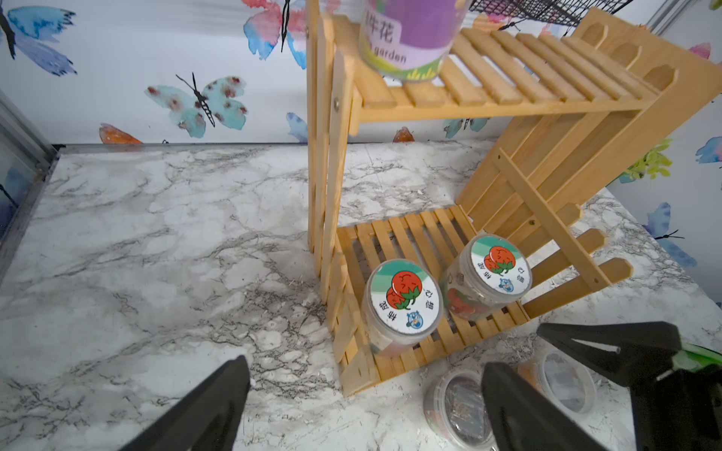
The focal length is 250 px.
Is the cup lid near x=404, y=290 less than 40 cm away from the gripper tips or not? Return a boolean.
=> true
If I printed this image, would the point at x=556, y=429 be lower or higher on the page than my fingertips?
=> lower
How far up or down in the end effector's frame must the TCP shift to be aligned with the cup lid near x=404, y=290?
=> down by 8.6 cm
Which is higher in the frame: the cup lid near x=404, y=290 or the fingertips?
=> the cup lid near x=404, y=290
